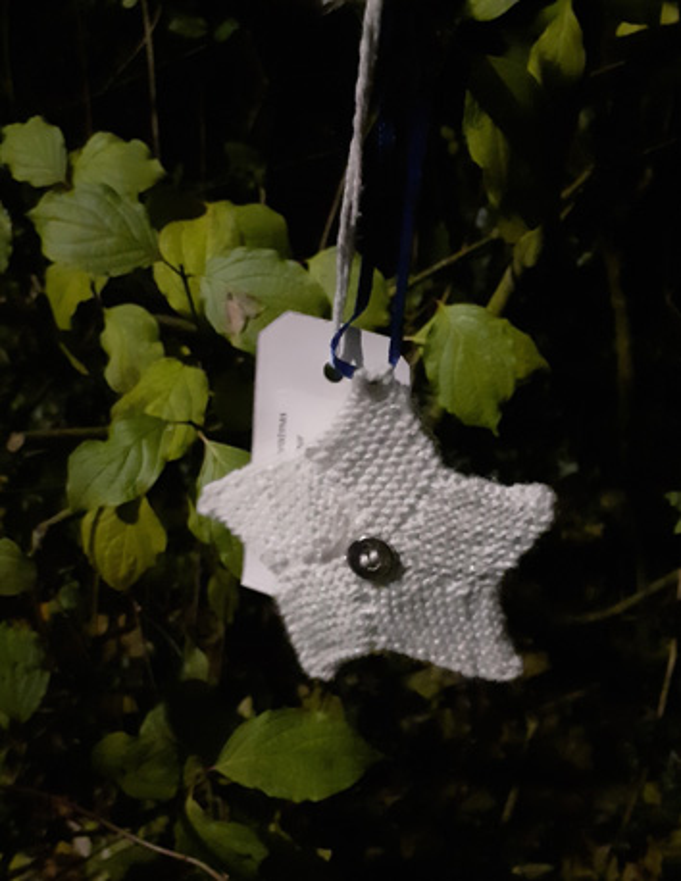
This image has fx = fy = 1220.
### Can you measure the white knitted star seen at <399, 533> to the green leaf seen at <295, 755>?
11.2 cm

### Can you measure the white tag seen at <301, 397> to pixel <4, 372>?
21.7 cm

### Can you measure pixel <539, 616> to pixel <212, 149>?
24.0 cm

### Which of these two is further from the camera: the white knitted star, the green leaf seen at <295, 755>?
The green leaf

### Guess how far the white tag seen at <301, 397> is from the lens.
36.5 cm

